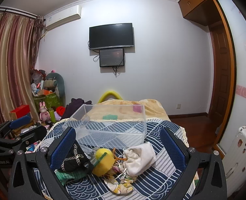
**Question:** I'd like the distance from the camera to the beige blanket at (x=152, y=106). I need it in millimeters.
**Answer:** Roughly 900 mm.

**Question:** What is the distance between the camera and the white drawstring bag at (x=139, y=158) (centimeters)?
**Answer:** Roughly 20.5 cm.

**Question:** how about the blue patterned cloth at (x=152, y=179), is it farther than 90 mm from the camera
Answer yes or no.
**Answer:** Yes.

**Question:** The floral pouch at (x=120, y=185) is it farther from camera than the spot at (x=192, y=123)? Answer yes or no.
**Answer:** No.

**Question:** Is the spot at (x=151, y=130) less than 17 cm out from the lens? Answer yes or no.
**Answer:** No.

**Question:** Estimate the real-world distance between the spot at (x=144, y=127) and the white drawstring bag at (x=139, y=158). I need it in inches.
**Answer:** Roughly 3.5 in.

